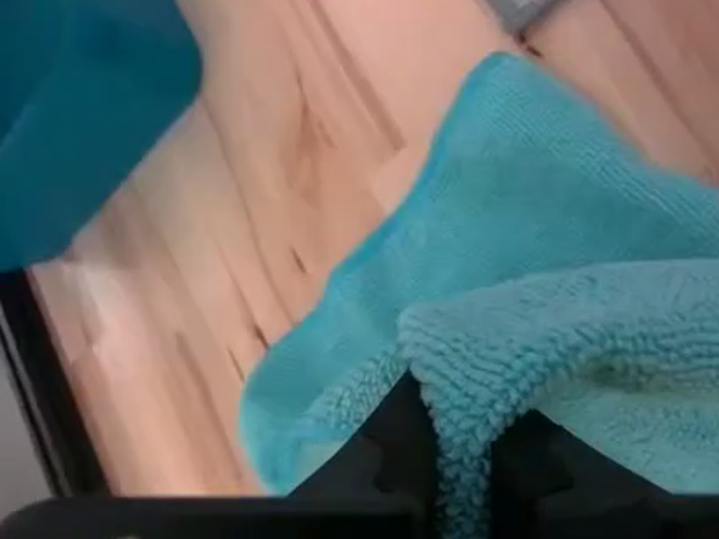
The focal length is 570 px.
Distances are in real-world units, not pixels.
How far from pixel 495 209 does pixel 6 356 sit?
296mm

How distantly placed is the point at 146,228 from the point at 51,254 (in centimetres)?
7.7

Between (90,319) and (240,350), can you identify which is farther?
(90,319)

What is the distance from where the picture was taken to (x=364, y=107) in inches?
8.48

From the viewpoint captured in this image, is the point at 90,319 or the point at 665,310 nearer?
the point at 665,310

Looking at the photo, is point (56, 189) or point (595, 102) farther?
point (56, 189)

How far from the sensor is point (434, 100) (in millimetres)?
200

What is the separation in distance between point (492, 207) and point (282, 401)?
4.50 inches

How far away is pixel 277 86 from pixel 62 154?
0.317ft

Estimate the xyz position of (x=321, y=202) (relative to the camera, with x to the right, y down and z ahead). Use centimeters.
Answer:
(-1.5, -2.7, 22.8)

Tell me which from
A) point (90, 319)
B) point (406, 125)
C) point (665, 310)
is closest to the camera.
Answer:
point (665, 310)

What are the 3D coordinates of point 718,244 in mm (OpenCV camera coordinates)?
(97, -7, 148)

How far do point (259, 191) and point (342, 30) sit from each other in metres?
0.07

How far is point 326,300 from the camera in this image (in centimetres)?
22.4

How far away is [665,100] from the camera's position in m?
0.16

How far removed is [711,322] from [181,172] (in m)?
0.23

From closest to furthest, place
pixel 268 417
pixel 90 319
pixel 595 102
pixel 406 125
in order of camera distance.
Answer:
pixel 595 102 < pixel 406 125 < pixel 268 417 < pixel 90 319

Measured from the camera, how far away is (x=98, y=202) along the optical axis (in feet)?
0.98

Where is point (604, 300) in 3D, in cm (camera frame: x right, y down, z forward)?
(4.6, 0.6, 10.5)

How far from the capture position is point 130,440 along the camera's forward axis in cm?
30.1

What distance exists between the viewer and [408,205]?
20.3 cm

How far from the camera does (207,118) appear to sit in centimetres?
26.1

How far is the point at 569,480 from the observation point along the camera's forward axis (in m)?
0.06
